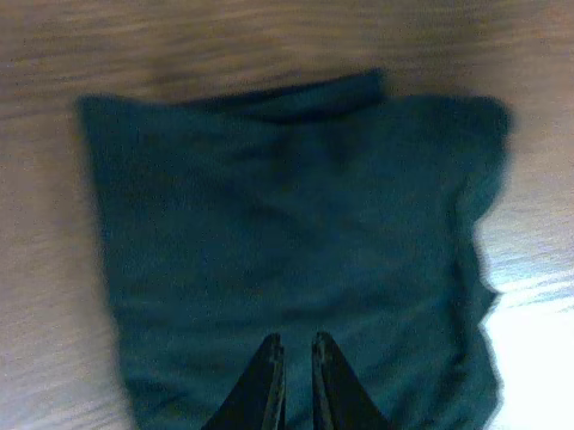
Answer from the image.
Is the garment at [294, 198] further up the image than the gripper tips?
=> Yes
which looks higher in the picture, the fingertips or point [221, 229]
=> Point [221, 229]
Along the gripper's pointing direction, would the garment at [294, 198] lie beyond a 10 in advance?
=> No
